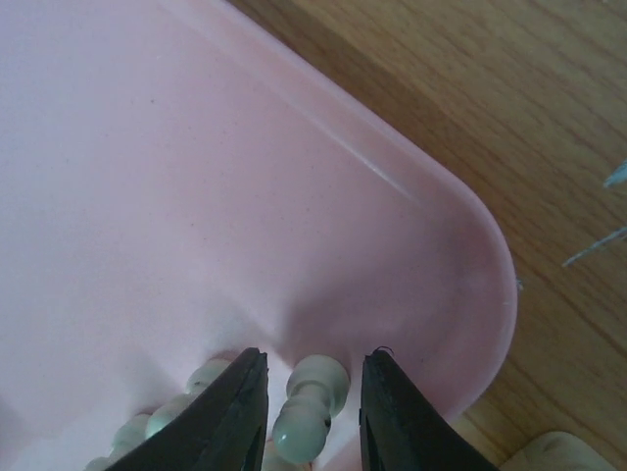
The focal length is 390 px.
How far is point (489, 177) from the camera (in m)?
0.09
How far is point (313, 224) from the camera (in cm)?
9.9
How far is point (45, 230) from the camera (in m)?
0.12
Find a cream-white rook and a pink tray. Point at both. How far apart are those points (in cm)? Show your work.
Cream-white rook: pixel (318, 383), depth ≈ 9.5 cm
Pink tray: pixel (206, 201), depth ≈ 10.6 cm
Difference in the image plane ≈ 5.5 cm
Depth difference = 10.6 - 9.5 = 1.1 cm
Distance = √(difference in the image plane² + depth difference²) = √(5.5² + 1.1²) = 5.6 cm
